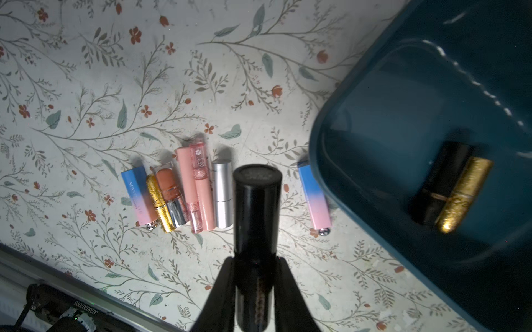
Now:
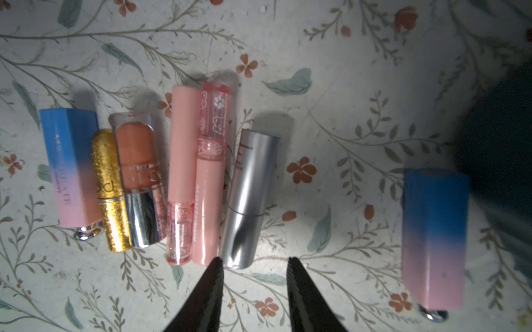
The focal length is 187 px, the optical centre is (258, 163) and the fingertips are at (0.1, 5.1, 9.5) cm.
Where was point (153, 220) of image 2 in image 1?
[181, 213]
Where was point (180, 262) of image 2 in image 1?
[197, 231]
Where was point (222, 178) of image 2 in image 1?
[208, 186]
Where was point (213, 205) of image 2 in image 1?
[207, 200]
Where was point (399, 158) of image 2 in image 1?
[293, 157]
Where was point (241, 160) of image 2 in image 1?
[214, 176]
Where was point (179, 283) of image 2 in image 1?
[202, 245]
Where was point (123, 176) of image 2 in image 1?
[163, 195]
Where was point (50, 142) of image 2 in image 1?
[128, 186]
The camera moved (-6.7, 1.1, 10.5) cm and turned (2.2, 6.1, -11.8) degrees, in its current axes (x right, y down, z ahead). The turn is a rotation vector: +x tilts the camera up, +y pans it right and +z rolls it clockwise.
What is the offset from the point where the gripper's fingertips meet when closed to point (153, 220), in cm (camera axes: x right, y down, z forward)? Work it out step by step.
In image 1: (181, 213)
Lens distortion: small, but non-square pixels can throw off triangulation
Depth: about 11.4 cm
Right of the camera: about -6.4 cm
Down from the camera: about 3.3 cm
Offset = (right, down, depth) - fingertips = (-6.4, 3.3, 11.4) - (0.1, 5.1, 9.5) = (-6.5, -1.8, 1.9) cm
Between the fingers? no
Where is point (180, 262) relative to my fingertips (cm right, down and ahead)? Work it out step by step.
In image 1: (197, 231)
Lens distortion: small
Without the rotation = (197, 231) rotated by (-2.2, -6.1, 11.8) degrees = (159, 226)
Parallax in y = 226 - 262 = -36 px
Pixels from centre = 226 - 163 = 63 px
Depth = (focal length * move down - pixels from centre * move ahead) / parallax = (187 * 1.1 - 63 * 10.5) / (-36) = (205.7 - 661.5) / (-36) = -455.8 / (-36) = 12.7 cm
Right of the camera: about -5.3 cm
Down from the camera: about 6.3 cm
Offset = (right, down, depth) - fingertips = (-5.3, 6.3, 12.7) - (0.1, 5.1, 9.5) = (-5.4, 1.2, 3.2) cm
Between the fingers? no
